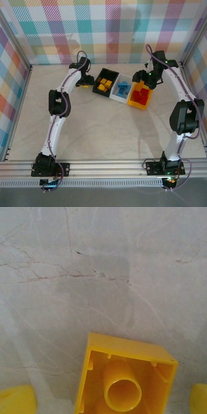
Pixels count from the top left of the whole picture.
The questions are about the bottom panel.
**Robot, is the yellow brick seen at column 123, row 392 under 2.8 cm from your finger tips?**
Yes

